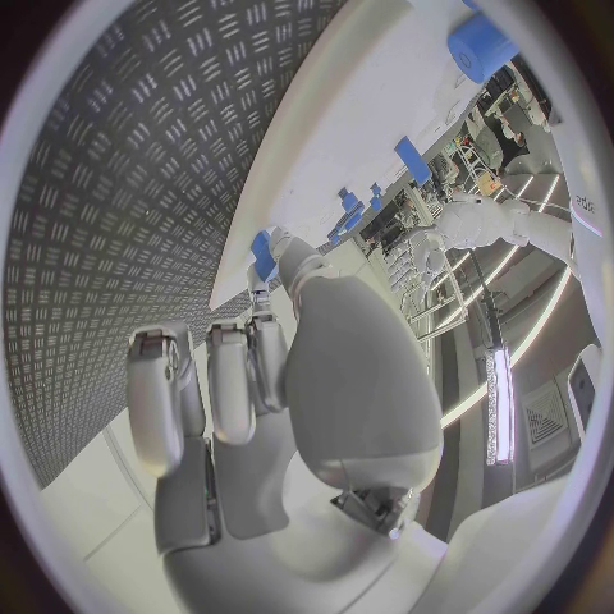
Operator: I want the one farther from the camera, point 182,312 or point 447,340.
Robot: point 447,340
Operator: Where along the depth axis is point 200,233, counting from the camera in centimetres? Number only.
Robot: 7.7
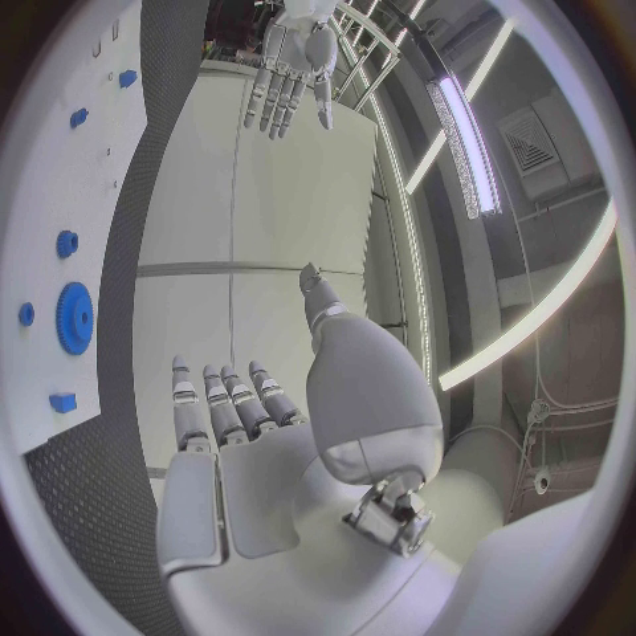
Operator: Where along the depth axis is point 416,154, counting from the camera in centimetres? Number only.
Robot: 173.1
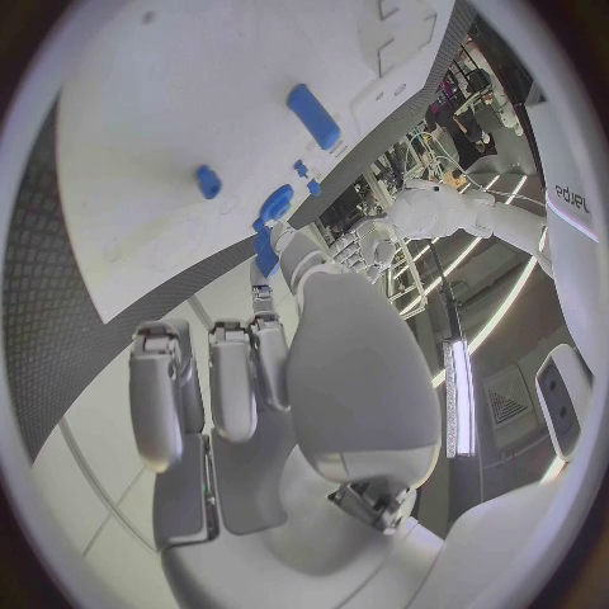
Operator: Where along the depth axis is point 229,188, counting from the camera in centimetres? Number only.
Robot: 13.8
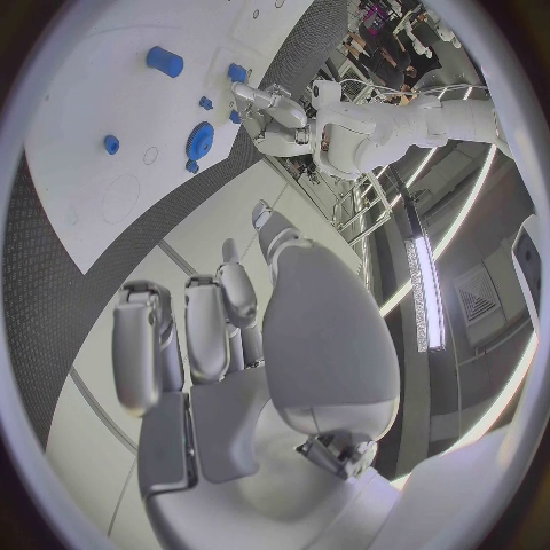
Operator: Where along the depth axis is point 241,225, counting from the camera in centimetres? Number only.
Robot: 118.2
